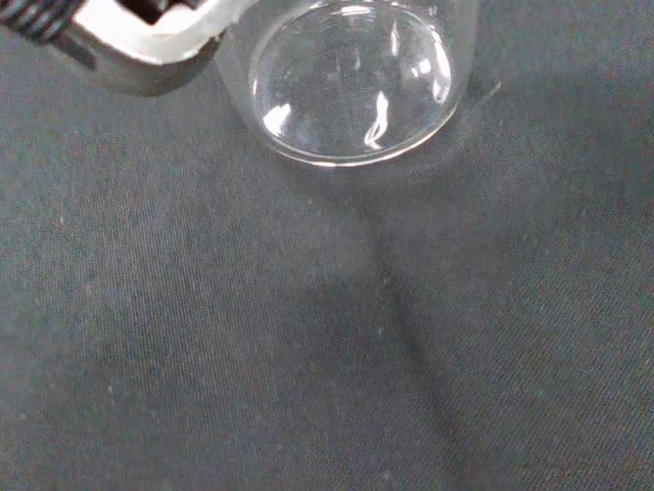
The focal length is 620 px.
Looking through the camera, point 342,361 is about 14.6 cm away.
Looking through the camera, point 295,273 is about 15.9 cm away.
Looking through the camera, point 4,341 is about 15.1 cm away.
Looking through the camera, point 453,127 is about 18.0 cm away.
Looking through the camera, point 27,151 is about 18.2 cm away.
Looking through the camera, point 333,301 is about 15.4 cm away.
